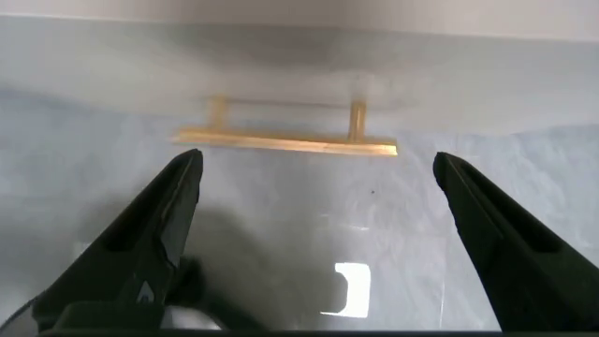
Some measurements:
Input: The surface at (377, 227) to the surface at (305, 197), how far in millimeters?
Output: 158 millimetres.
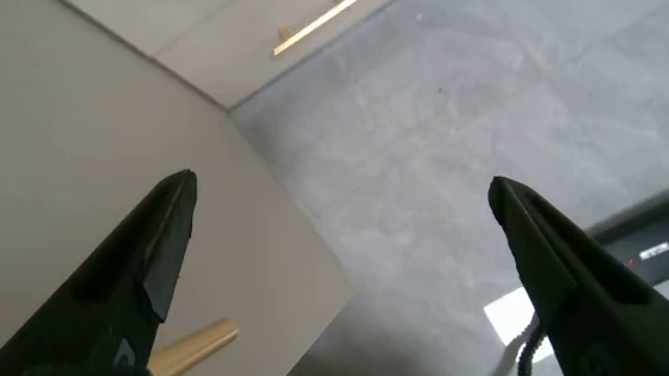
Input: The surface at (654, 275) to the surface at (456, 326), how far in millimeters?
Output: 319 millimetres.
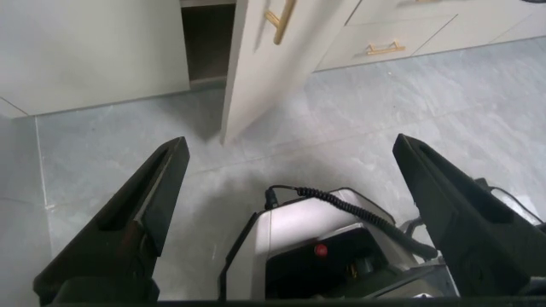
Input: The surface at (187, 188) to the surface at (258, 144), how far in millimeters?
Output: 267 millimetres.
